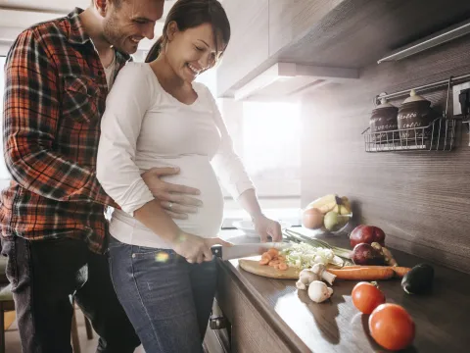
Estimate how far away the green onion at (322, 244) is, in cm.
124.9
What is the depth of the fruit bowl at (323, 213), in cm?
147.0
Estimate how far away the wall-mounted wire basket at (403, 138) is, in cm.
103.0
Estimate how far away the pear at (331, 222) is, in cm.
143.8
